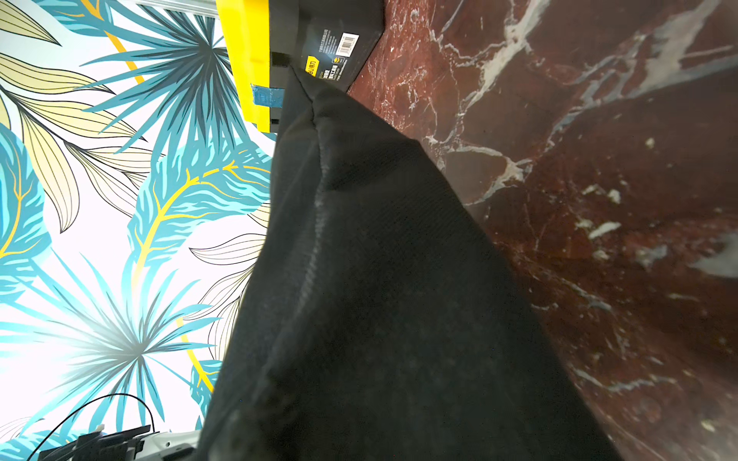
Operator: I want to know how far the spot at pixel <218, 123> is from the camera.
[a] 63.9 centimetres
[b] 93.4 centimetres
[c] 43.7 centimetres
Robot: a
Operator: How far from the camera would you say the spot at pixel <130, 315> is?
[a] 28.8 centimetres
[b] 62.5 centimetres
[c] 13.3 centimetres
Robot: b
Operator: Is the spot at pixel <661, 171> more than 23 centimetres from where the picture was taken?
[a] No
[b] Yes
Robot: a
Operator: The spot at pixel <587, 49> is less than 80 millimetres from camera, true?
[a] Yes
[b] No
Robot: b
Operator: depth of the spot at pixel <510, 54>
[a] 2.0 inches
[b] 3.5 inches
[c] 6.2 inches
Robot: c
